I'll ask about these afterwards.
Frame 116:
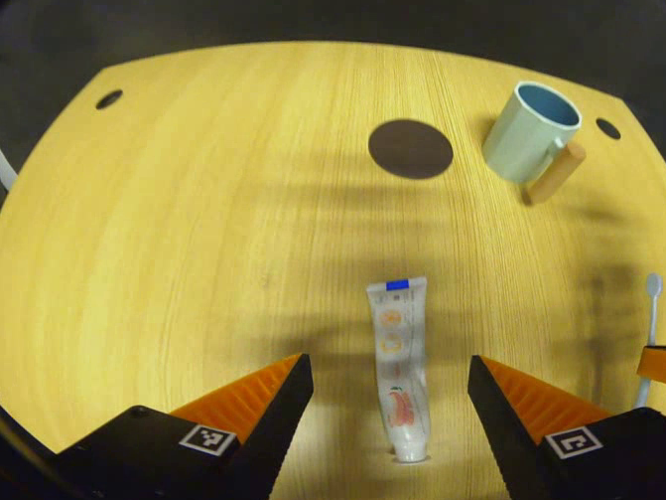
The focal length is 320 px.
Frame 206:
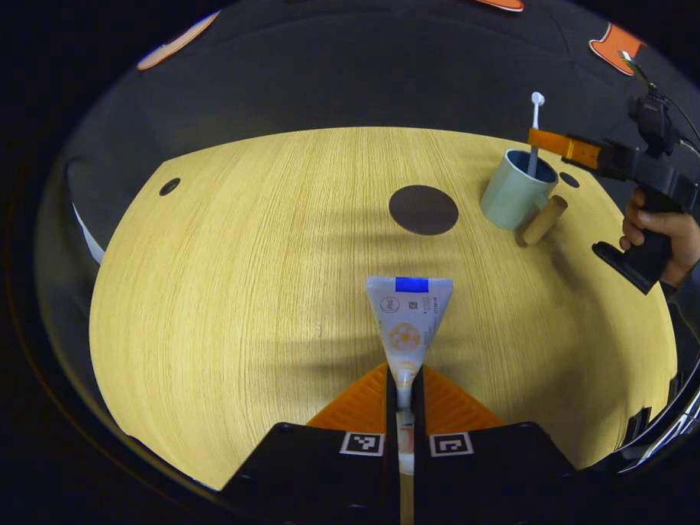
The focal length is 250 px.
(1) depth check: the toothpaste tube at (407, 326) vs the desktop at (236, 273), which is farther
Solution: the desktop
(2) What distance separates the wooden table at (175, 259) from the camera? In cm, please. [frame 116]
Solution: 24.7 cm
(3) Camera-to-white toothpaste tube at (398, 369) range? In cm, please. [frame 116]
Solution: 20.6 cm
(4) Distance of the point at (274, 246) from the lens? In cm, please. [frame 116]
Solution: 25.3 cm
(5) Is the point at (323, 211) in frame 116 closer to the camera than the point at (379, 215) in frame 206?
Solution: yes
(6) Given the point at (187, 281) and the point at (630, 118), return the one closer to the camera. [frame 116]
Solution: the point at (187, 281)
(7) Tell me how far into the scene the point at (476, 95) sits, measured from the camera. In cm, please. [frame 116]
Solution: 34.7 cm
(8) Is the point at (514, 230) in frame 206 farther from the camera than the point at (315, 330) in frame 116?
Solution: yes
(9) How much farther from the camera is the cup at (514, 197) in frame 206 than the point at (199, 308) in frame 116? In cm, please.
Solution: 4.2 cm
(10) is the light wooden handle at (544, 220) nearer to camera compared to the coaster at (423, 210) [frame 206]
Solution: yes
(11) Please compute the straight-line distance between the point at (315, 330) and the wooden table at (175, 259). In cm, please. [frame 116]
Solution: 13.4 cm
